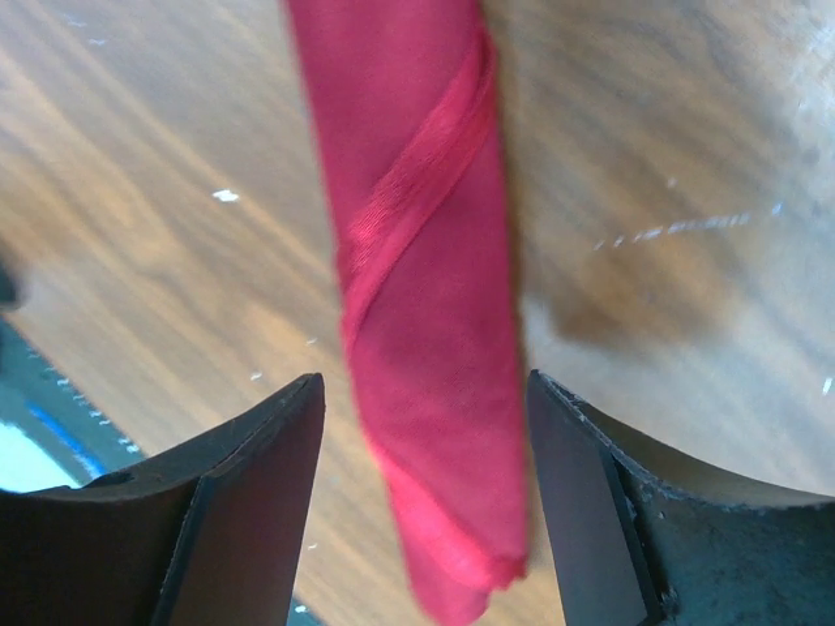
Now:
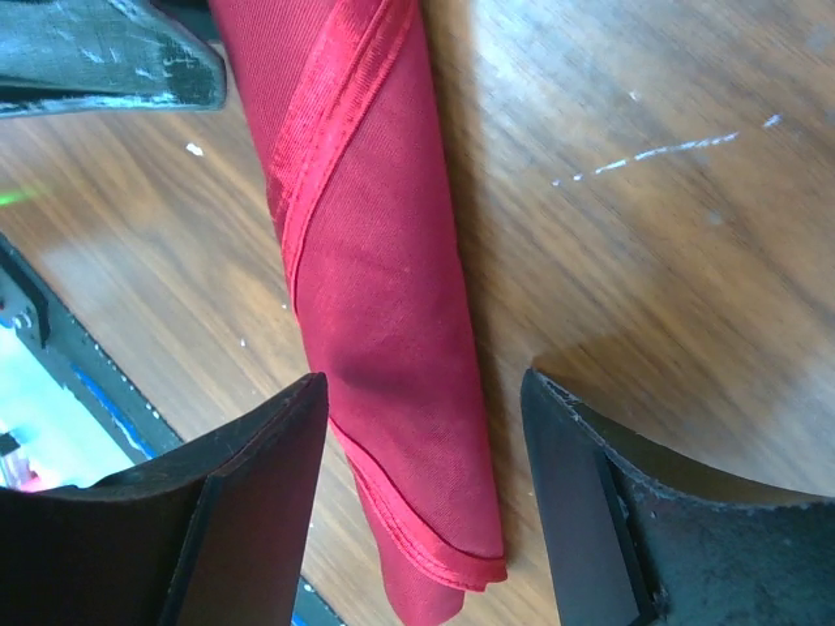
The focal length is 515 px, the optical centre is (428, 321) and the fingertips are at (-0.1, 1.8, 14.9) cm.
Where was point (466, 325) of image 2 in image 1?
[511, 360]
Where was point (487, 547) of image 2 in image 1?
[519, 550]
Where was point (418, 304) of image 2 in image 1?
[470, 344]
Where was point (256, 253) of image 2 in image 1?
[284, 293]
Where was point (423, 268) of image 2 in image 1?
[478, 316]
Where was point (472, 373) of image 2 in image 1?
[514, 400]
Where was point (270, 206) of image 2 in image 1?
[341, 261]
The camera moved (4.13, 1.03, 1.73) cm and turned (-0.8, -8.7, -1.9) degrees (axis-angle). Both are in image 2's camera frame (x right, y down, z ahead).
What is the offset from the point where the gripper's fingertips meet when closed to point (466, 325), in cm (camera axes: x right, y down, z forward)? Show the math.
In image 1: (511, 360)
Lens distortion: small
Corrected for the turn = (511, 360) rotated by (0.8, 8.7, 1.9) degrees = (592, 358)
Parallax in x = 592 - 466 = 126 px
Pixels from centre = 592 - 428 = 164 px
Depth = (focal length * move right - pixels from centre * move ahead) / parallax = (515 * 4.13 - 164 * 1.73) / 126 = (2126.95 - 283.72) / 126 = 1843.23 / 126 = 14.6 cm
Right of the camera = (x - centre x) * depth / focal length = (466 - 428) * 14.6 / 515 = 1.1 cm
Down from the camera = (y - centre y) * depth / focal length = (325 - 321) * 14.6 / 515 = 0.1 cm
Offset = (right, down, depth) - fingertips = (1.1, 0.1, 14.6) - (-0.1, 1.8, 14.9) = (1.2, -1.7, -0.3) cm
Between the fingers? maybe
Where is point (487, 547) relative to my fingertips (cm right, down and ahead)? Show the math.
In image 1: (519, 550)
Lens distortion: small
Corrected for the turn = (519, 550) rotated by (0.8, 8.7, 1.9) degrees = (594, 554)
Parallax in x = 594 - 487 = 107 px
Pixels from centre = 594 - 428 = 166 px
Depth = (focal length * move right - pixels from centre * move ahead) / parallax = (515 * 4.13 - 166 * 1.73) / 107 = (2126.95 - 287.18) / 107 = 1839.77 / 107 = 17.2 cm
Right of the camera = (x - centre x) * depth / focal length = (487 - 428) * 17.2 / 515 = 2.0 cm
Down from the camera = (y - centre y) * depth / focal length = (547 - 321) * 17.2 / 515 = 7.5 cm
Offset = (right, down, depth) - fingertips = (2.0, 7.5, 17.2) - (-0.1, 1.8, 14.9) = (2.1, 5.7, 2.3) cm
Between the fingers? no
